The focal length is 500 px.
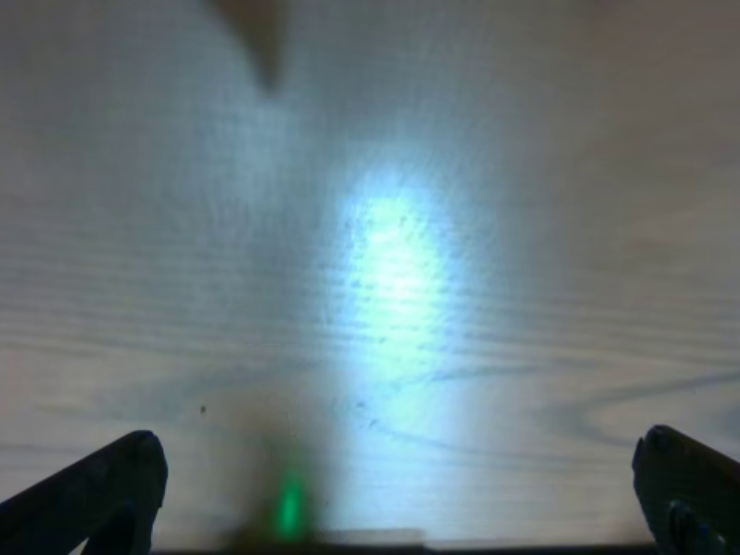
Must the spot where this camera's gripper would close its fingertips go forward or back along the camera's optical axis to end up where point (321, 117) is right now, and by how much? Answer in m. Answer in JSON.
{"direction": "forward", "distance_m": 0.059}

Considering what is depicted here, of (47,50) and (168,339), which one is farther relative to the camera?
(168,339)

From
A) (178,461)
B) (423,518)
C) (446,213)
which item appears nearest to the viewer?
(446,213)

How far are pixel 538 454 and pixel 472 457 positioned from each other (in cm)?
3.8

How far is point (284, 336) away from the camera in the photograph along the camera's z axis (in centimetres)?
21.1

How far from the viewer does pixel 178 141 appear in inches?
6.22

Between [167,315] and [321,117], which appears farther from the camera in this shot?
[167,315]

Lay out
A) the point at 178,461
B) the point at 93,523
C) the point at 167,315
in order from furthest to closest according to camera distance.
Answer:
the point at 178,461 → the point at 167,315 → the point at 93,523

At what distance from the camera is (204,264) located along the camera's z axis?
0.19 metres

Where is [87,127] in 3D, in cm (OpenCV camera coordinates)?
(-8.5, -4.5, 15.5)

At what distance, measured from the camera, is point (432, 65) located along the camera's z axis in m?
0.14

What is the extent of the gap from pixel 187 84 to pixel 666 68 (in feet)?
0.47

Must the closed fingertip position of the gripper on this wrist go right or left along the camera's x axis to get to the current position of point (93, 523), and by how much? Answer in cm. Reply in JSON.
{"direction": "left", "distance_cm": 4.6}

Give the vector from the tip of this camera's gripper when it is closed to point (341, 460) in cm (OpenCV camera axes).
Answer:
(-2.0, 6.4, 17.5)

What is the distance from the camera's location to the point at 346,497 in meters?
0.29

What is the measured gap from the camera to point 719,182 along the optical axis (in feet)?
0.56

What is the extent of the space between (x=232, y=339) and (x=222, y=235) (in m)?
0.05

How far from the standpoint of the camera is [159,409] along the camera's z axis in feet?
0.78

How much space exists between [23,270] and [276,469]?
15.6 centimetres

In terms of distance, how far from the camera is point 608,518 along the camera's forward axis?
0.33 m

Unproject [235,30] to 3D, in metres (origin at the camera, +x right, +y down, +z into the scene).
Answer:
(-0.037, -0.068, 0.139)

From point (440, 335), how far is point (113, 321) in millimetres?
132

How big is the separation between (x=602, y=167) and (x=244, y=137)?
0.387 feet

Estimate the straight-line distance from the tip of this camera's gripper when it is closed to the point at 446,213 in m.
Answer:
0.10

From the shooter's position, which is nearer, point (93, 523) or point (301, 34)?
point (93, 523)

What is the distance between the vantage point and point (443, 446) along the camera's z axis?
0.27 meters

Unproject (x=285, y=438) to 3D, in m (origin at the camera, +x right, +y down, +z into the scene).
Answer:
(-0.042, 0.082, 0.256)
